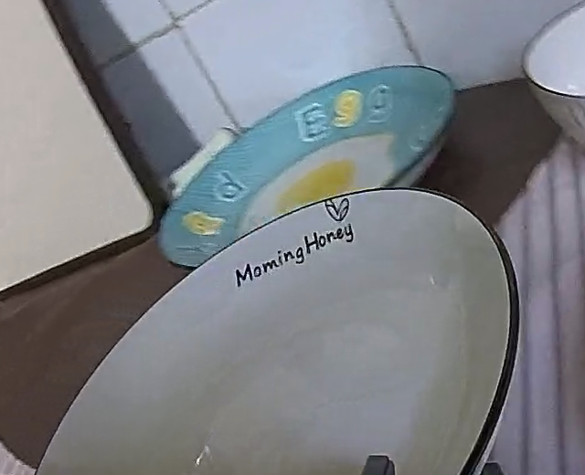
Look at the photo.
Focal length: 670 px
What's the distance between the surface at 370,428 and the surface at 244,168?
Straight line: 31.3 centimetres.
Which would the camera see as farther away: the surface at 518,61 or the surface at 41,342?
The surface at 41,342 lies farther out.
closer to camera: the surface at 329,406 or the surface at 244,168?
The surface at 329,406 is closer to the camera.
